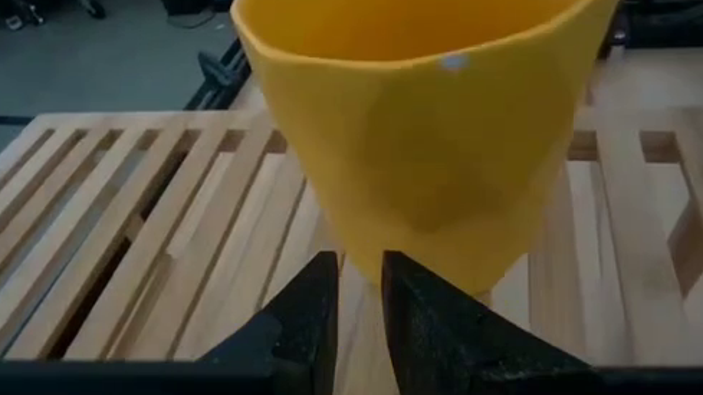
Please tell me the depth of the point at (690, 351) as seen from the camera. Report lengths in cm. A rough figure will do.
Relative to the camera, the point at (690, 351) sits at a depth of 14cm.
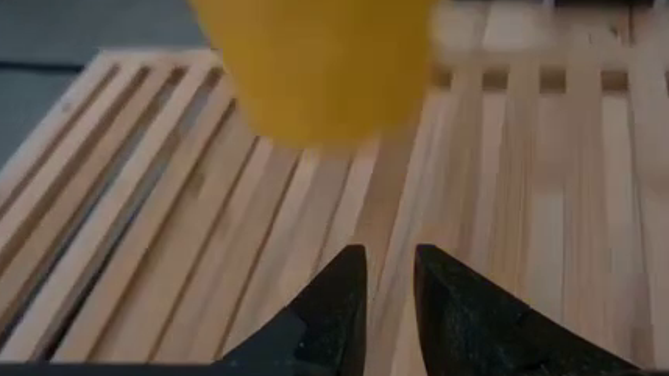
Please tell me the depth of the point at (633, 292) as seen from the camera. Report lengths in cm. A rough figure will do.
Relative to the camera, the point at (633, 292) sits at a depth of 17cm.
